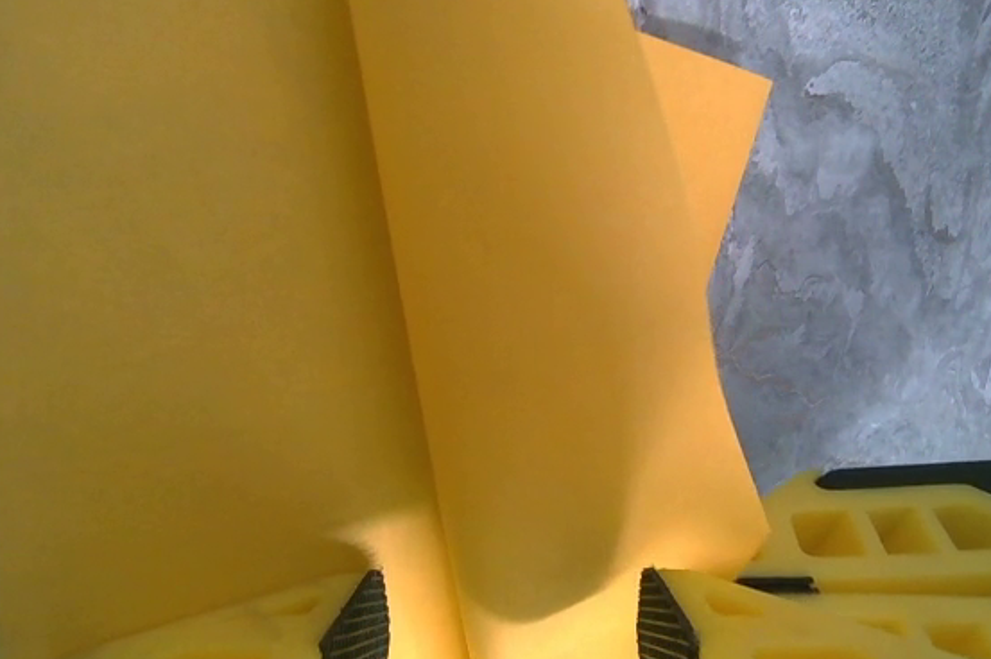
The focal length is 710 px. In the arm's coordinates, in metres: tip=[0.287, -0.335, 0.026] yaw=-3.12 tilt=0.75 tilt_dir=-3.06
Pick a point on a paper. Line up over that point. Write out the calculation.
Paper: at (189, 271)
Spot straight below the gripper: (509, 607)
Gap right in the picture ≈ -0.029 m
Gap up in the picture ≈ 0.050 m
Picture right, in the arm's axes = (cos(yaw), sin(yaw)) = (cos(-3.12), sin(-3.12)) = (-1.000, -0.022)
Picture up, in the arm's axes = (-sin(yaw), cos(yaw)) = (0.022, -1.000)
Move = gap right × picture right + gap up × picture up = -0.029 × (-1.000, -0.022) + 0.050 × (0.022, -1.000) = (0.030, -0.049) m
Goal = tip + move = (0.287, -0.335) + (0.030, -0.049) = (0.317, -0.384) m
Distance to move = √(0.030² + (-0.049)²) = 0.057 m
Already lined up (within 0.02 m)? 0.057 ≥ 0.02, so no
